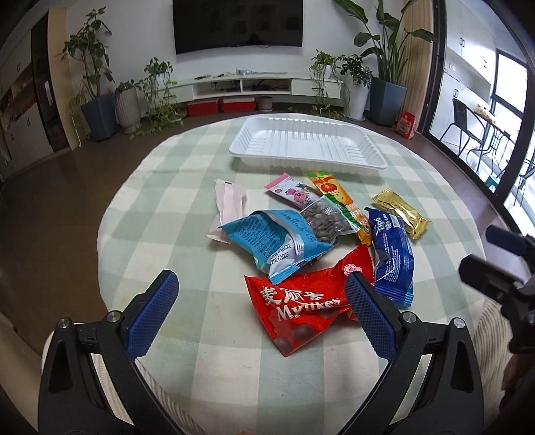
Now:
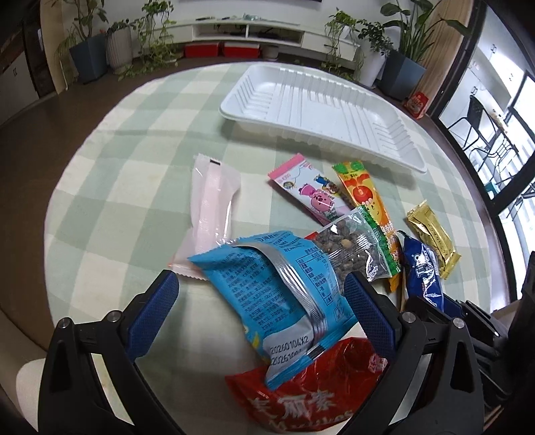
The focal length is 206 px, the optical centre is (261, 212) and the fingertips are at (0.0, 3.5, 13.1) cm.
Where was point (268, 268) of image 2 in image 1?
[265, 220]
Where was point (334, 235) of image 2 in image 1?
[310, 212]
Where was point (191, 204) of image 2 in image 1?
[216, 202]
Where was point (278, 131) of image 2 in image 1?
[270, 161]
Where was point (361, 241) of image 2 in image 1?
[327, 211]
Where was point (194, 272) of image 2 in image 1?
[221, 239]
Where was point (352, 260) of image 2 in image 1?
[323, 224]
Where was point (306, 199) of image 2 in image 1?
[290, 197]
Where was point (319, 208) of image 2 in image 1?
[299, 200]
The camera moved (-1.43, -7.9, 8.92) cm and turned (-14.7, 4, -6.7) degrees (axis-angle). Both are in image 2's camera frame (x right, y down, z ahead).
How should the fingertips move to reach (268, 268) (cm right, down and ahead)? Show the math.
In image 1: (265, 220)
Lens distortion: small
Corrected for the turn = (265, 220) rotated by (14.7, -4, 6.7) degrees = (253, 166)
Parallax in y = 166 - 268 = -102 px
Pixels from centre = 166 - 212 = -46 px
Depth = (focal length * move down - pixels from centre * move ahead) / parallax = (206 * (-7.9) - (-46) * 8.92) / (-102) = (-1627.4 - (-410.32)) / (-102) = -1217.08 / (-102) = 11.9 cm
Right of the camera = (x - centre x) * depth / focal length = (268 - 261) * 11.9 / 206 = 0.4 cm
Down from the camera = (y - centre y) * depth / focal length = (268 - 212) * 11.9 / 206 = 3.2 cm
From the fingertips = (right, down, depth) - fingertips = (0.4, 3.2, 11.9) - (0.0, 3.5, 13.1) = (0.4, -0.3, -1.2) cm
Between the fingers? yes
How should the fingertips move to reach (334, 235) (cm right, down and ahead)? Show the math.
In image 1: (310, 212)
Lens distortion: small
Corrected for the turn = (310, 212) rotated by (14.7, -4, 6.7) degrees = (299, 164)
Parallax in y = 164 - 235 = -71 px
Pixels from centre = 164 - 212 = -48 px
Depth = (focal length * move down - pixels from centre * move ahead) / parallax = (206 * (-7.9) - (-48) * 8.92) / (-71) = (-1627.4 - (-428.16)) / (-71) = -1199.24 / (-71) = 16.9 cm
Right of the camera: about 6.3 cm
Down from the camera: about 1.9 cm
From the fingertips = (right, down, depth) - fingertips = (6.3, 1.9, 16.9) - (0.0, 3.5, 13.1) = (6.3, -1.6, 3.8) cm
Between the fingers? no
